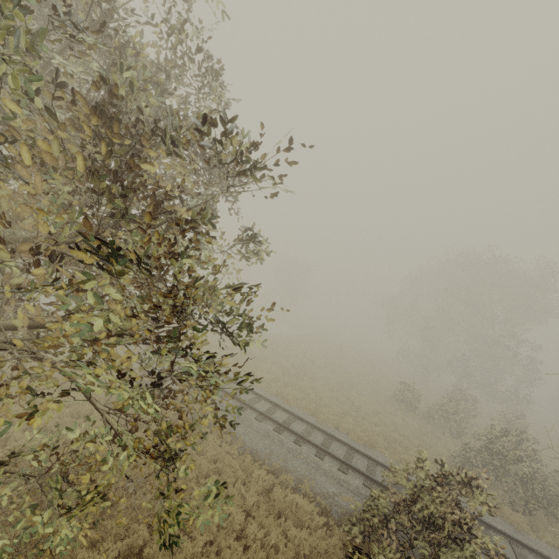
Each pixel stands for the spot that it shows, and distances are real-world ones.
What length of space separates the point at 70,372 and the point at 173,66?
16.0 feet

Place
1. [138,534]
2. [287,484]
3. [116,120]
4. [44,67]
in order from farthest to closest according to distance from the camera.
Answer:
1. [287,484]
2. [138,534]
3. [44,67]
4. [116,120]

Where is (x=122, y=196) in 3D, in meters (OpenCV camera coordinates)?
(-1.62, -0.85, 2.89)

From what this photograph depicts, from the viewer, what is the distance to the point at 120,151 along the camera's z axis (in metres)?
3.17

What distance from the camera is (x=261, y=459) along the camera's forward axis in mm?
10500

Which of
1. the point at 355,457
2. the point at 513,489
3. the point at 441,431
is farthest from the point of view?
the point at 441,431

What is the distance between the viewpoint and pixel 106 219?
3.13m

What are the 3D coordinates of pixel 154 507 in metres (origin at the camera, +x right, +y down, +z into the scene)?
(-3.39, 6.15, 7.56)

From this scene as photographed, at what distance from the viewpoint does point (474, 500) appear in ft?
23.9

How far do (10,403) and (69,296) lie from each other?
4.65 ft

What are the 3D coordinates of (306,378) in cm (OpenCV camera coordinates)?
(208, 773, 2178)

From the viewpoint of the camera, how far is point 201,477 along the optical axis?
29.7 ft

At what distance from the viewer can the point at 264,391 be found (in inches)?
642

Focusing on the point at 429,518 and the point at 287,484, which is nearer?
the point at 429,518

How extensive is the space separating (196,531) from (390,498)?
5257 mm

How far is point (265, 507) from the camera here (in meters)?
8.25

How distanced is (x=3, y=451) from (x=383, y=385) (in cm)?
2673

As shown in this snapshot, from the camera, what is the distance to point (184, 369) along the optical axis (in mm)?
2449

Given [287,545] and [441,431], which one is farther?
[441,431]

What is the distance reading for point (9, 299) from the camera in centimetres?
333

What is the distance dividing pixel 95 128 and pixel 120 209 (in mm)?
1599

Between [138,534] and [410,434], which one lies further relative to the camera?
[410,434]

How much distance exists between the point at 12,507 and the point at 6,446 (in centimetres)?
555
